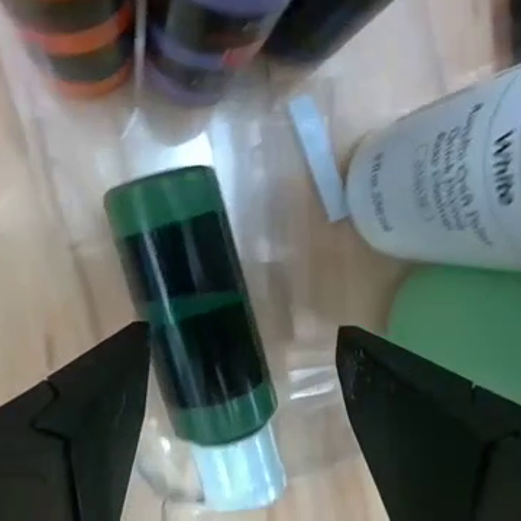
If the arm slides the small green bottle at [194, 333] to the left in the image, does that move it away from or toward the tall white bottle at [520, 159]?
Away from.
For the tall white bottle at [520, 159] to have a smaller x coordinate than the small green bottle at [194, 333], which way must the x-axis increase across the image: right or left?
Left.
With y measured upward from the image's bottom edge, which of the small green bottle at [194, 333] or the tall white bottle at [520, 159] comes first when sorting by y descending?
The tall white bottle.
